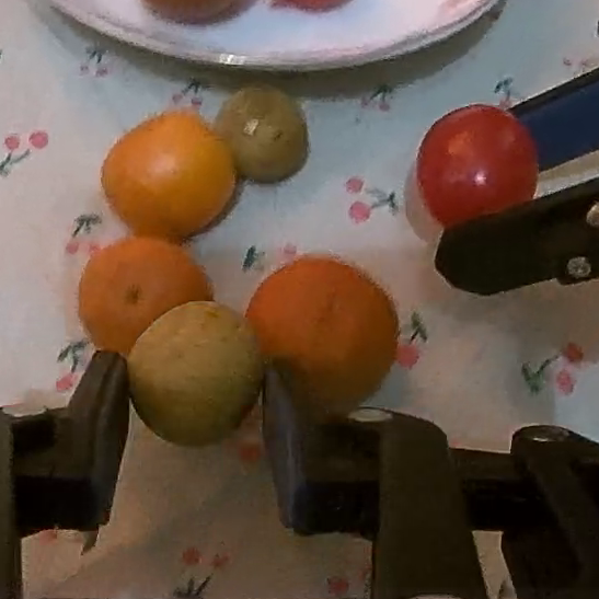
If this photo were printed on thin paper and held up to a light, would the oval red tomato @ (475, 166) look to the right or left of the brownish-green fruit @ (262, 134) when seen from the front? right
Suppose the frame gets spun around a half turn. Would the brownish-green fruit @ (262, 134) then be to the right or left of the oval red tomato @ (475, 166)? right
